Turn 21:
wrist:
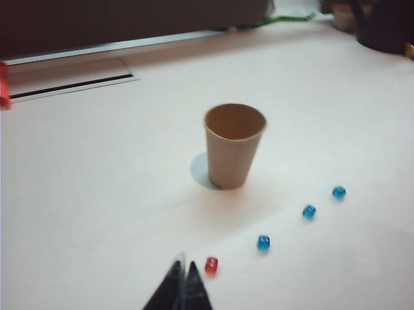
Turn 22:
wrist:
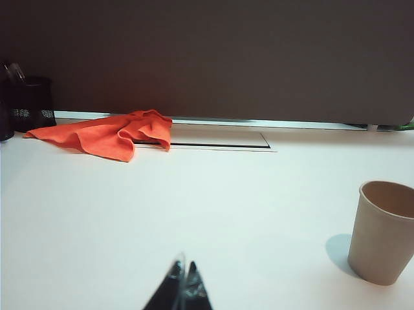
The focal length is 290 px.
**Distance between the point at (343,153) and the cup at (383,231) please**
The direct distance between the point at (343,153) and the cup at (383,231) works out to 0.374 m.

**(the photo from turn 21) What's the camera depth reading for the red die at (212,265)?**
Seen from the camera, the red die at (212,265) lies at a depth of 0.287 m.

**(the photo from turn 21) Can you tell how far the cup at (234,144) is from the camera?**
From the lens, the cup at (234,144) is about 0.310 m away.

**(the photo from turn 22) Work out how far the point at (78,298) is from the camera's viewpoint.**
Looking through the camera, the point at (78,298) is about 0.273 m away.

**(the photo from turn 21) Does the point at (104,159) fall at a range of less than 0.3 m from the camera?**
No

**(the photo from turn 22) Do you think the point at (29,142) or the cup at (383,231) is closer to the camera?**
Weighing the point at (29,142) against the cup at (383,231) for camera distance, the nearer is the cup at (383,231).

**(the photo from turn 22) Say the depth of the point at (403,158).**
Relative to the camera, the point at (403,158) sits at a depth of 0.638 m.

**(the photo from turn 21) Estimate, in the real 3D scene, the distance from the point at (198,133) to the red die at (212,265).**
The distance from the point at (198,133) to the red die at (212,265) is 0.226 m.

